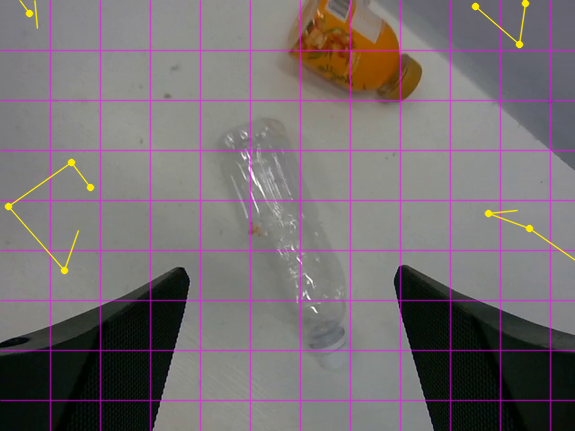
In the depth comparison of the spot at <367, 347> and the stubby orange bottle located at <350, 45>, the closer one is the stubby orange bottle located at <350, 45>.
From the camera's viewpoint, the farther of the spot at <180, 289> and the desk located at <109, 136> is the desk located at <109, 136>.
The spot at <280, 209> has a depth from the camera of 27 cm.
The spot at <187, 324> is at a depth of 31 cm.
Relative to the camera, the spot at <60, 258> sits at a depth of 30 cm.
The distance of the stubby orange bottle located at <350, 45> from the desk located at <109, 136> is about 22 cm.
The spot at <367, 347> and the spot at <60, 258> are 29 cm apart.
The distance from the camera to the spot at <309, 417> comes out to 33 cm.
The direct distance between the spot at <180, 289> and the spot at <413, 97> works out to 31 cm.
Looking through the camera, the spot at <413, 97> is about 36 cm away.
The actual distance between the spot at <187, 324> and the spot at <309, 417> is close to 14 cm.
